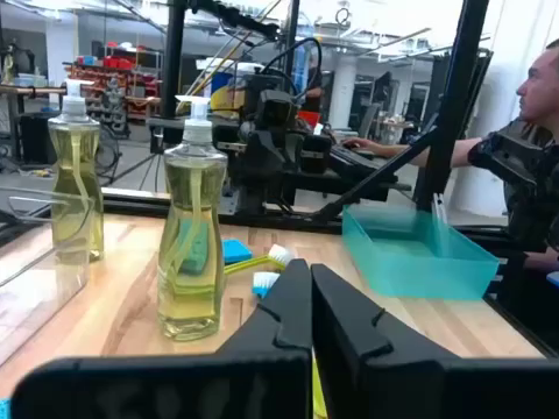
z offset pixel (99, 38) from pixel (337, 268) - 325 cm
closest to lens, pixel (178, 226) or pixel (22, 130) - pixel (178, 226)
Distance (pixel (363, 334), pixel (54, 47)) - 469 cm
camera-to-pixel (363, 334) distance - 7 cm
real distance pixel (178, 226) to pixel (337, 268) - 34 cm
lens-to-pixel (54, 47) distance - 379 cm
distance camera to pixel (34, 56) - 368 cm
